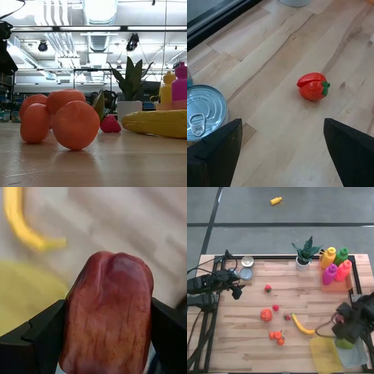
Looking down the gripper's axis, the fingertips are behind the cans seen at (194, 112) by 11.3cm.
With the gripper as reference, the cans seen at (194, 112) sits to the left.
